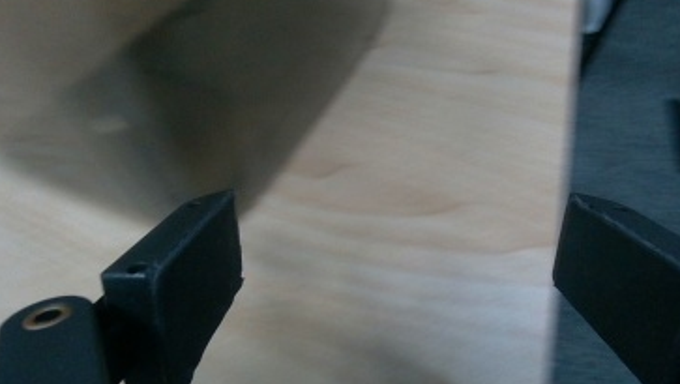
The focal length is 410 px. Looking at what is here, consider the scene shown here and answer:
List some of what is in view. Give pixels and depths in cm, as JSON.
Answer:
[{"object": "box", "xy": [150, 75], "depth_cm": 21.7}]

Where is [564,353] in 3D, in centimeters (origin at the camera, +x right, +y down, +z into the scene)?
(42.9, 30.8, 75.2)

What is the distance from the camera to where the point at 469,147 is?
0.621 ft

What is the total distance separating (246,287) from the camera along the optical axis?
0.479 feet

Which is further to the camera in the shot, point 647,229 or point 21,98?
point 21,98

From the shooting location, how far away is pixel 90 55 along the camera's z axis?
0.748 feet

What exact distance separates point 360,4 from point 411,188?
0.153m

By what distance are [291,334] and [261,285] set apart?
0.021 m

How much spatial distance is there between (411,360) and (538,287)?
0.056 metres

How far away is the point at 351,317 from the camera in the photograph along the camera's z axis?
0.457 feet

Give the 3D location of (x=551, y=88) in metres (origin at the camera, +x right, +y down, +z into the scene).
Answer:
(0.115, -0.056, 0.217)

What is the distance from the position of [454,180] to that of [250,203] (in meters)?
0.088

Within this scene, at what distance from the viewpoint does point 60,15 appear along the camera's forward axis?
25.1 cm

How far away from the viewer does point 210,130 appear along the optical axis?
0.193 meters

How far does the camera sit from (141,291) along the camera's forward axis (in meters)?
0.062

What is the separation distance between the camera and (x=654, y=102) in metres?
1.197

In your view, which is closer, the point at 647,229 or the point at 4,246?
the point at 647,229

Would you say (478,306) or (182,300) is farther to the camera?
(478,306)
